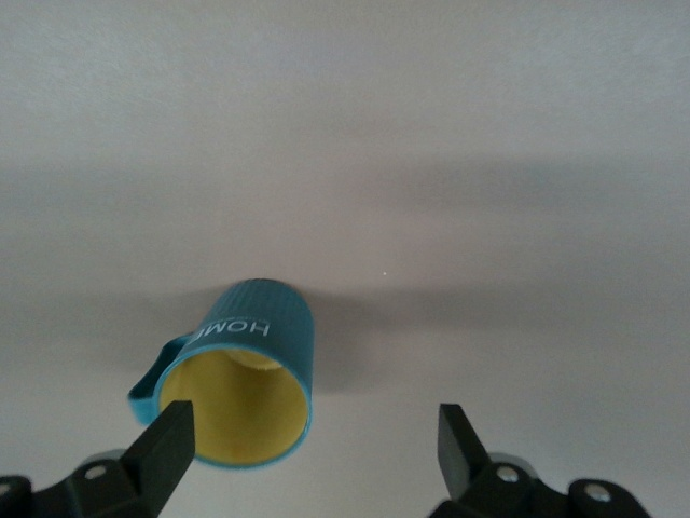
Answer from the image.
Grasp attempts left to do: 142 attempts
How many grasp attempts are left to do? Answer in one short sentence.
There are 142 attempts left to do.
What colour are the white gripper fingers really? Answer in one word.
Black
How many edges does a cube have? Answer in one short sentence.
A cube has 12 edges.
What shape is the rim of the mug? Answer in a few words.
Round, like a circle
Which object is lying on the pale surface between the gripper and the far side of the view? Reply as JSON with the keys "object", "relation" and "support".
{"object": "mug", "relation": "on", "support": "pale surface"}
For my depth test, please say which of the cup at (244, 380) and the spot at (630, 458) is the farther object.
The more distant is the spot at (630, 458).
